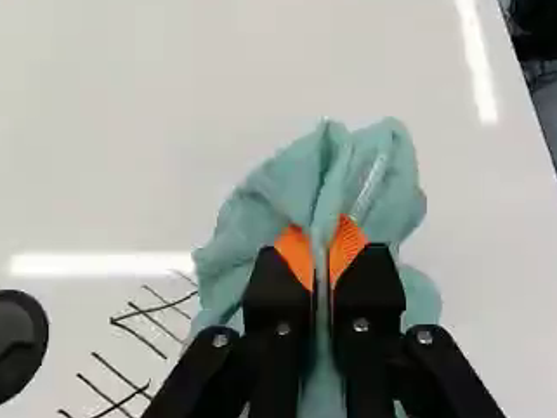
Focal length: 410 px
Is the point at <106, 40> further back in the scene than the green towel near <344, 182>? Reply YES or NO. YES
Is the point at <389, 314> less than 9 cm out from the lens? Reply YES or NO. NO
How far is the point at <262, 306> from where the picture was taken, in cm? About 13.2 cm from the camera.
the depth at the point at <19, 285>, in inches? Maybe 15.1 in.
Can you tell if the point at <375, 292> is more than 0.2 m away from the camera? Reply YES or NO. NO
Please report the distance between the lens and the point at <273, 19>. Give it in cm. 45.7 cm.
